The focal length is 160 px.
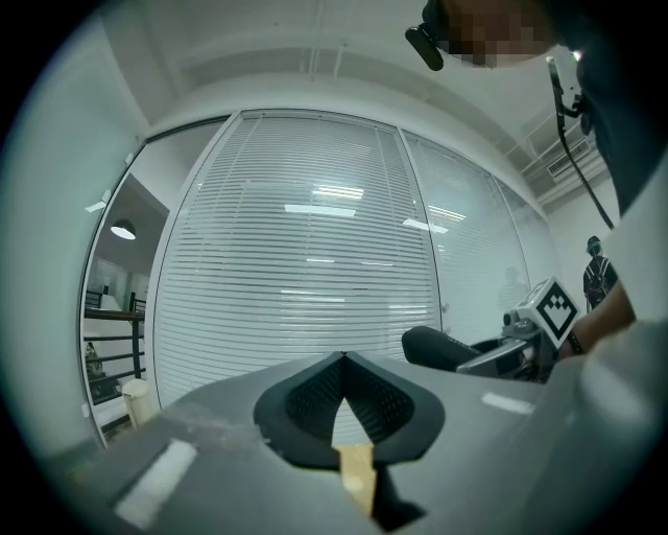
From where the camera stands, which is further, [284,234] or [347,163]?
[347,163]

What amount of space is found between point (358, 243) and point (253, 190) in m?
0.488

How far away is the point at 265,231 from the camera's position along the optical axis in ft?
1.784

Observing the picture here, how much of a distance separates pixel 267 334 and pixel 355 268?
380 mm

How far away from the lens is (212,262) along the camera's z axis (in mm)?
483

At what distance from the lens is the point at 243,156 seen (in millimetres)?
603

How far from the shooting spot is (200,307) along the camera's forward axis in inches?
17.43

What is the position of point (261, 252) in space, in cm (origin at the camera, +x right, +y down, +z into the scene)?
(-26.8, -5.5, 52.5)

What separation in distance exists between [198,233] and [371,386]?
72.4 centimetres

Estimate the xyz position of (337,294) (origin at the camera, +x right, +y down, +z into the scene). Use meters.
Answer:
(0.002, 0.091, 0.538)

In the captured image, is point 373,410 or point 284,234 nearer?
point 373,410

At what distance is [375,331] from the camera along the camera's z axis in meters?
0.529

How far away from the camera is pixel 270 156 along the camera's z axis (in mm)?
626

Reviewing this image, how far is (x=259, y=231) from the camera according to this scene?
1.772 ft

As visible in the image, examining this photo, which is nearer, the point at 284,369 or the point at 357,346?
the point at 284,369

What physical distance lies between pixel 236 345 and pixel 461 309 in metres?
0.931

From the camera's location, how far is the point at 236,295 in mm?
479

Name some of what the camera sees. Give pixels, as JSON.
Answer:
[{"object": "case", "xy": [444, 348]}]
